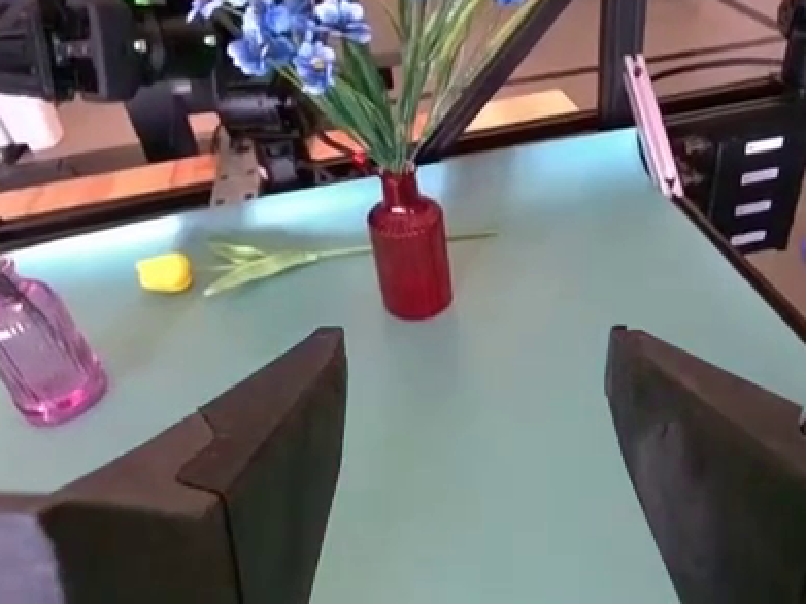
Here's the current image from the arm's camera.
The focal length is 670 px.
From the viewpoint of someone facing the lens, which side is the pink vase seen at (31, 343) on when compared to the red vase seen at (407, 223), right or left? right
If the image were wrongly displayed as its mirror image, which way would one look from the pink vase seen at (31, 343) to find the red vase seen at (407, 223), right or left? left
